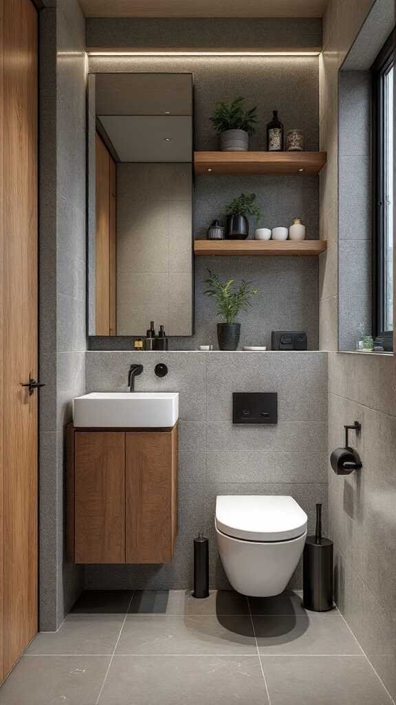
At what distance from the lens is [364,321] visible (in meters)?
2.57

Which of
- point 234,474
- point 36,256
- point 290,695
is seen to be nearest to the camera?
point 290,695

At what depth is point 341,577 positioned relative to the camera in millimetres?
2531

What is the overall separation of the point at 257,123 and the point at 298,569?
2258 mm

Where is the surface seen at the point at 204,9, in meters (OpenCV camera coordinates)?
(0.03, -1.70, 2.92)

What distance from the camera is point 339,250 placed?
8.54 feet

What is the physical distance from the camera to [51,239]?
2365 mm

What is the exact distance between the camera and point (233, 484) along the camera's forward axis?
2.81m

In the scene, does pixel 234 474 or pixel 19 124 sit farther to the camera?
pixel 234 474

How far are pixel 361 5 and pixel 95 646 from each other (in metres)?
2.62

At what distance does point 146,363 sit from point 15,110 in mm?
1256

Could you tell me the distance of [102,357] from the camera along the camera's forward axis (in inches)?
112

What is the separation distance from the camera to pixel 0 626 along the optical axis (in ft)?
6.25

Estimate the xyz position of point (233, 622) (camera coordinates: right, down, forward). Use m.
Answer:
(0.15, 1.12, 2.44)

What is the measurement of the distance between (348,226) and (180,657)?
6.16ft

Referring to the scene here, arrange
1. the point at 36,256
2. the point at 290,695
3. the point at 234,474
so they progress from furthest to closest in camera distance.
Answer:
the point at 234,474 > the point at 36,256 > the point at 290,695

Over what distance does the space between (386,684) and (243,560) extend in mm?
608

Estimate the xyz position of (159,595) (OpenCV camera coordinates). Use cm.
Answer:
(-18, 114, 275)

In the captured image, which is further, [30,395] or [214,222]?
[214,222]

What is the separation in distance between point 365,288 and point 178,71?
1532 millimetres

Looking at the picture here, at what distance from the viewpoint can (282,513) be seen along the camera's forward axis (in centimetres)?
238

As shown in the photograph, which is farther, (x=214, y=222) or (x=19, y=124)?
(x=214, y=222)

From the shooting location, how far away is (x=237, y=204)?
302 centimetres
